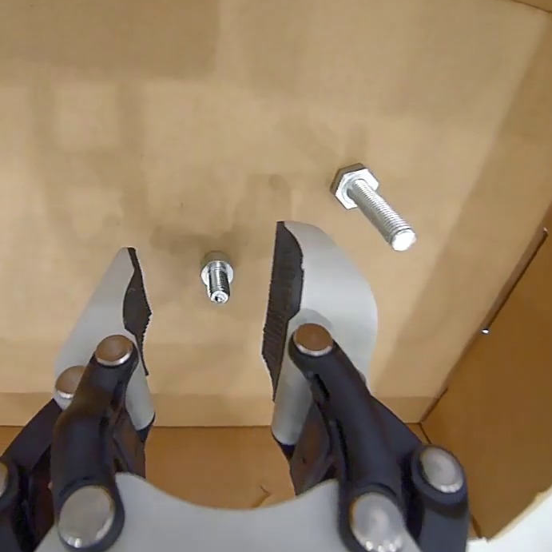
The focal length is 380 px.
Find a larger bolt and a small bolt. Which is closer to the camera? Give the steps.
Larger bolt: at (373, 205), depth ~ 11.5 cm
Small bolt: at (216, 280), depth ~ 13.6 cm
Compare the depths: 11.5 < 13.6
Closer: larger bolt
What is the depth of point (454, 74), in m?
0.116
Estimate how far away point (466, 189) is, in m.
0.139
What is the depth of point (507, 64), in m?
0.116
